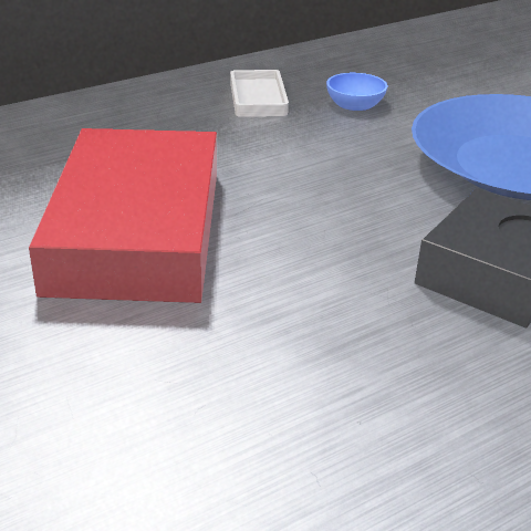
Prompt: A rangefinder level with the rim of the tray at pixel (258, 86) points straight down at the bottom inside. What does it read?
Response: 0.8 cm

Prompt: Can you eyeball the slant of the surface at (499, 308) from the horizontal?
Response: 90°

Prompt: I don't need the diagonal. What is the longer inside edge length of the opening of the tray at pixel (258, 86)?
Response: 7.6 cm

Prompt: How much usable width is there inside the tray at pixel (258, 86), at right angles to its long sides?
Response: 4.1 cm

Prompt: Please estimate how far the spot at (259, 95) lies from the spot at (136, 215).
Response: 28.8 cm

